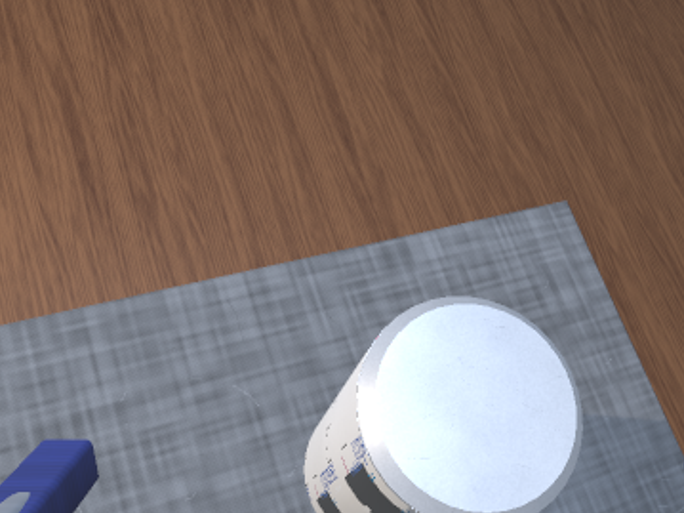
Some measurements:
[request] At what distance from the camera does point (351, 245) appear (cm)? Roughly is fine. Spell it out.
[reply] one hundred forty centimetres
[request] what depth is the can near (446, 428) at
(Unit: cm) Roughly is fine. Spell it out.
[reply] eighteen centimetres
[request] Tell me the distance between point (351, 245) and the can near (446, 428). (Unit: cm) Roughly is fine. Spell it out.
[reply] one hundred twenty-two centimetres
[request] How far away does point (361, 218) sit from the point where this was shot (cm)? Roughly is fine. Spell it out.
[reply] one hundred forty-three centimetres
[request] Tell me whether point (342, 489) is closer to the camera than point (195, 275).
[reply] yep
[request] Any idea how far point (147, 61) is from point (509, 313) (cm)? Roughly is fine. Spell it out.
[reply] one hundred forty-four centimetres
[request] How far off is point (364, 296) from whoever took this picture (cm)? Roughly is fine. Spell it out.
[reply] thirty-two centimetres
